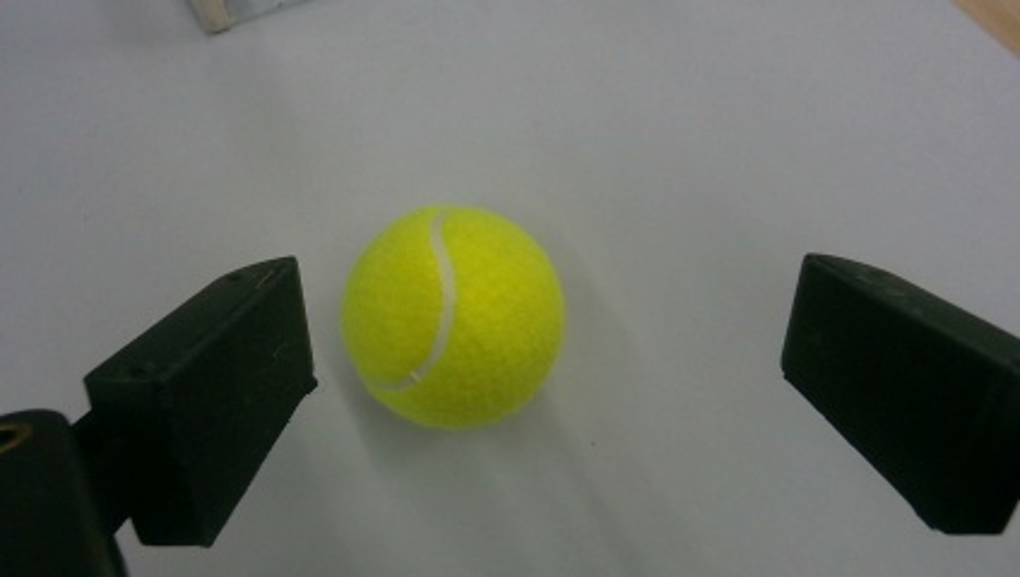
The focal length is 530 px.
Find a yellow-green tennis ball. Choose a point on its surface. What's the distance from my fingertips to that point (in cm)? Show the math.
Where the fingertips would meet: pixel (550, 318), depth ≈ 11.2 cm
Yellow-green tennis ball: pixel (451, 308), depth ≈ 13.1 cm
Forward = object depth - fingertip depth = 13.1 - 11.2 = 1.9 cm
Right of the fingertips ≈ -2.3 cm
Down from the fingertips ≈ -0.1 cm
Straight-line distance = √(forward² + right² + down²) = √(1.9² + (-2.3)² + (-0.1)²) = 3.0 cm
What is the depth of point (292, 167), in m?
0.215
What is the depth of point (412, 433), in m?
0.177
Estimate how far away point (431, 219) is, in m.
0.144
